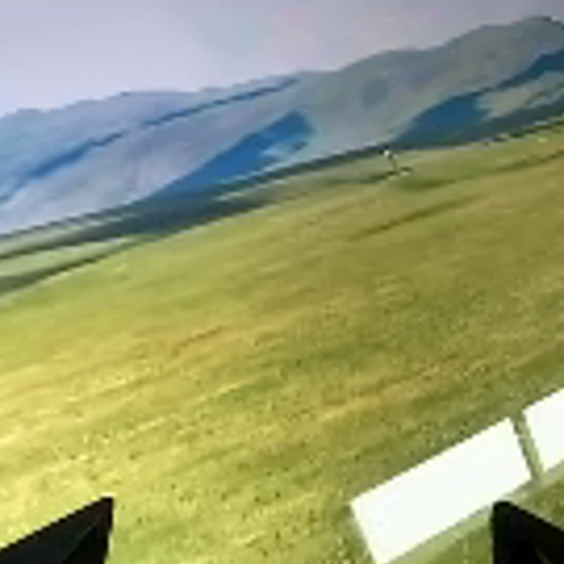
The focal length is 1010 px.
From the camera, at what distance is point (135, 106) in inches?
21.81

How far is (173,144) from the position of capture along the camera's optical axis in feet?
1.83

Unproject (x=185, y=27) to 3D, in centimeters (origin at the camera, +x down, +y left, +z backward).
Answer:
(-14.5, 5.5, -58.7)

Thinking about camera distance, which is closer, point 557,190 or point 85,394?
point 85,394

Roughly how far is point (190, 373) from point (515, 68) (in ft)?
1.13

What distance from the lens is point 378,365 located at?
557 mm

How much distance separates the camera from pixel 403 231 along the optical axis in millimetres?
603

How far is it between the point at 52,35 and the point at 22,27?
1.5 cm

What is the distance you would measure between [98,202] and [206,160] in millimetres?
71

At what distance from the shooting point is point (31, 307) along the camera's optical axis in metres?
0.49

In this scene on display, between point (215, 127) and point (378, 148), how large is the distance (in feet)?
0.36

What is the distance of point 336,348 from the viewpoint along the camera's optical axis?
0.55 m

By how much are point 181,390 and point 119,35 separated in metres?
0.20

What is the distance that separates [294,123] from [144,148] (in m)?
0.10

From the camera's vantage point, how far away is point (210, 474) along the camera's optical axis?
0.49 m

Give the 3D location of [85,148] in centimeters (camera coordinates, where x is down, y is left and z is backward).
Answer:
(-6.9, 10.2, -53.1)

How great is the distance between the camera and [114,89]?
551mm

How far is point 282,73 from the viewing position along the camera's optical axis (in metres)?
0.61

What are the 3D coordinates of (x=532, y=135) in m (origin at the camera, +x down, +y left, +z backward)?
(-0.099, -0.169, -0.687)
